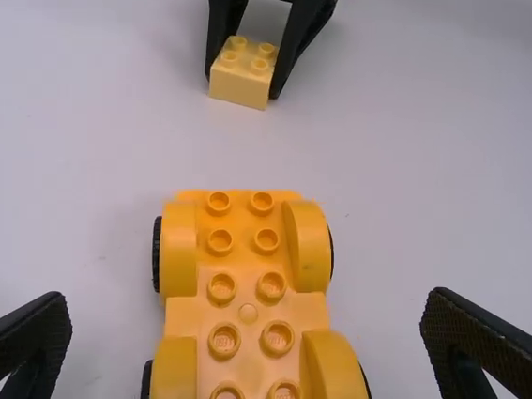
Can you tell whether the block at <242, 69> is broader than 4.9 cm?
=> no
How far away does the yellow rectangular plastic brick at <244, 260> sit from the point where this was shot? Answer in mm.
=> 126 mm
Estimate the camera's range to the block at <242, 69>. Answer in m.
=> 0.194 m
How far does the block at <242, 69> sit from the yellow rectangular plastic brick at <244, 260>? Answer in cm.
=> 10.9 cm
